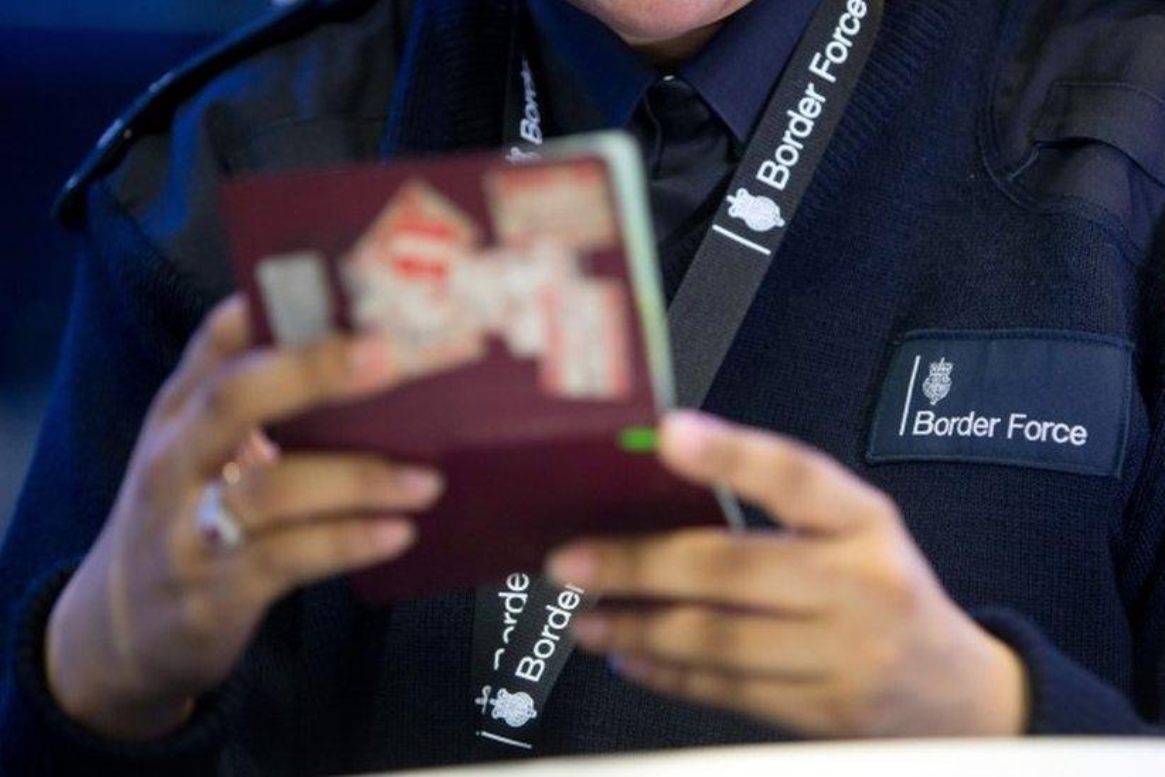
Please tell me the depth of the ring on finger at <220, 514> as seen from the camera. It's about 0.726 m away.
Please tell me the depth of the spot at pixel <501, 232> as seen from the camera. It's about 0.669 m away.
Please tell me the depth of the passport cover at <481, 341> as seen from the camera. It's about 0.674 m away.
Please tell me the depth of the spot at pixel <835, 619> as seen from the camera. It's about 0.720 m away.
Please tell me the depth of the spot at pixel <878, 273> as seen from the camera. It's about 0.914 m away.
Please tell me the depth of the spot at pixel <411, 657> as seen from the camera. It's about 0.904 m away.
